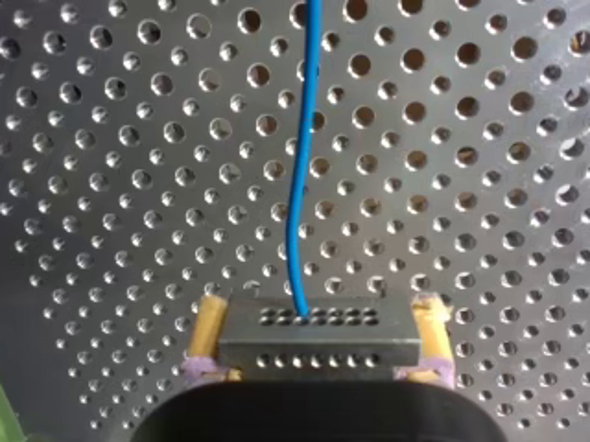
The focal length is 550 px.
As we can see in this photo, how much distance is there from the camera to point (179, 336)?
288mm

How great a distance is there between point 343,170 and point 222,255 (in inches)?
2.84

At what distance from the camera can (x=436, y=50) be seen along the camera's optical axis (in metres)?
0.209

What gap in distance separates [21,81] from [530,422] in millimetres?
291

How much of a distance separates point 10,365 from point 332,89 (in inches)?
9.33

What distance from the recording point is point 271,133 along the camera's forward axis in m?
0.232

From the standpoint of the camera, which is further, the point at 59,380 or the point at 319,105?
the point at 59,380

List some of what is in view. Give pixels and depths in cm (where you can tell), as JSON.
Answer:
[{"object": "grey connector block", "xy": [318, 337]}, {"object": "blue cable", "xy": [295, 185]}, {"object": "perforated table", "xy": [519, 229], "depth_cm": 23.6}]

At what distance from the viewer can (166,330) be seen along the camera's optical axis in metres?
0.287

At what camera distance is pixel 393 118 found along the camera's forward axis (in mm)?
222

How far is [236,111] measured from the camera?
23.0cm

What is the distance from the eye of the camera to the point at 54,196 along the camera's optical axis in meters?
0.259

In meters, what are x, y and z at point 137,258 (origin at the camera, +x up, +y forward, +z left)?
(-0.018, 0.269, 0.076)

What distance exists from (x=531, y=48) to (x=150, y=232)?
179 millimetres

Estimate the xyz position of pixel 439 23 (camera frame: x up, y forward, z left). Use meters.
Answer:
(0.073, 0.206, -0.053)

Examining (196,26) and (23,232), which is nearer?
(196,26)

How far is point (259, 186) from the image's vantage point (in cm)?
24.4
